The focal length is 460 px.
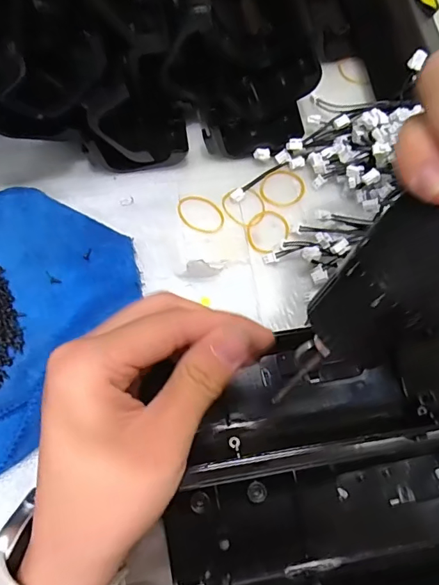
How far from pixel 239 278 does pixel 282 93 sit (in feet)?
0.459

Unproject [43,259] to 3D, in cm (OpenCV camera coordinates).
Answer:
(-11.2, -2.1, 29.6)

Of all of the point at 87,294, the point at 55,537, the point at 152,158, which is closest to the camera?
the point at 55,537

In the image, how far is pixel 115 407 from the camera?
0.169m

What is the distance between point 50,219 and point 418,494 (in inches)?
10.80

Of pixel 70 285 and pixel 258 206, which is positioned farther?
pixel 258 206

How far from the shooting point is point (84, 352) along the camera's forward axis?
170 millimetres

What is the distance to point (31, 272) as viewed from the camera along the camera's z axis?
29.3 centimetres

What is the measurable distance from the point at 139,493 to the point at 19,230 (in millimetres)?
201

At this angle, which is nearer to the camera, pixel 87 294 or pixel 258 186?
pixel 87 294

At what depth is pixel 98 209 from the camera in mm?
315

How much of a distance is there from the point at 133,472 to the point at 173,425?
0.070ft

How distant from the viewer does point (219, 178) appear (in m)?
0.328

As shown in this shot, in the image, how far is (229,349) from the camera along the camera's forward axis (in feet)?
0.591

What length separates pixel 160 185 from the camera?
32.6cm

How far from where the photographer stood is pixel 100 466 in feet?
0.536

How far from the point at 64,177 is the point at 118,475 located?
230mm

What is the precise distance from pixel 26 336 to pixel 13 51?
0.154m

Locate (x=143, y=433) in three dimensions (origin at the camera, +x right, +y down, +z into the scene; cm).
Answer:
(-2.8, 5.2, 17.1)

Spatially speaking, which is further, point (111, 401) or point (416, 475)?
point (416, 475)

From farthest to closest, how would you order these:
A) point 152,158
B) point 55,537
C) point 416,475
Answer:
point 152,158 → point 416,475 → point 55,537

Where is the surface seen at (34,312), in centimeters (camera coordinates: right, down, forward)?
(-11.4, 1.2, 28.4)

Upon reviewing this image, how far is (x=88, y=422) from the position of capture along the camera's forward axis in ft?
0.535
